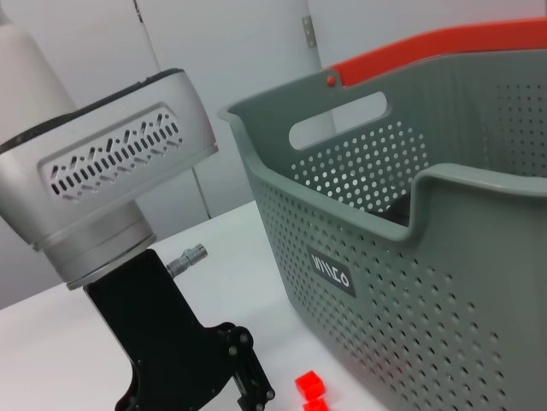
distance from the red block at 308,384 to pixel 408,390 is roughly 9.9 cm
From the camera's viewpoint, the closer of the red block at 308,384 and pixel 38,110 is pixel 38,110.
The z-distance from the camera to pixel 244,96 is 78.3 cm.
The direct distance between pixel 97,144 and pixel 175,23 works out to 52.9 cm.
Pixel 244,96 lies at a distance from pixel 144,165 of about 54.9 cm.
